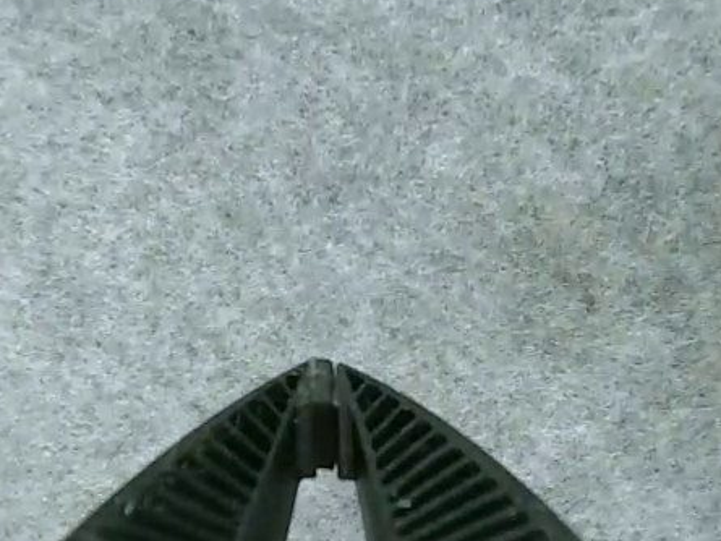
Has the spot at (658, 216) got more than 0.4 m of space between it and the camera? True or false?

false

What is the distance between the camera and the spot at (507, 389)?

about 0.195 m

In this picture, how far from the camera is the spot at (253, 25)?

about 0.171 m

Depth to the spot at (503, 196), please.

about 0.180 m

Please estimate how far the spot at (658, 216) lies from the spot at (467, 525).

about 0.117 m

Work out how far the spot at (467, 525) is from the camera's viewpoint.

about 0.089 m

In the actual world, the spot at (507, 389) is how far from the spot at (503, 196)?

about 0.052 m

